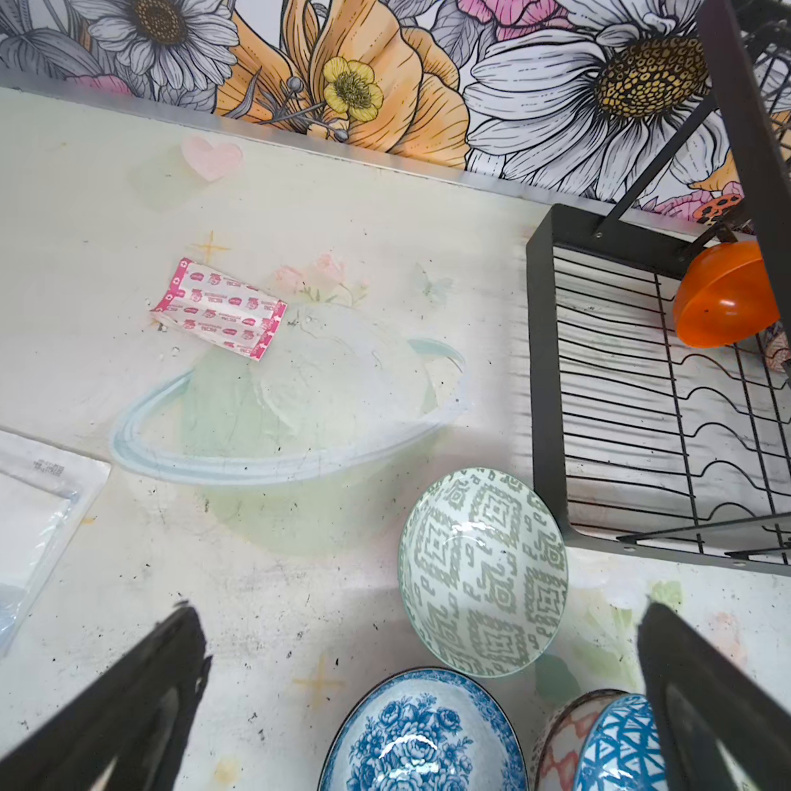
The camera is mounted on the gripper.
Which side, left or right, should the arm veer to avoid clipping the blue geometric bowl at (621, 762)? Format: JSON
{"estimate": "left"}
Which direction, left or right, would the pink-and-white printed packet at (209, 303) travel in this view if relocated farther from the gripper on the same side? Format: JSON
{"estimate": "left"}
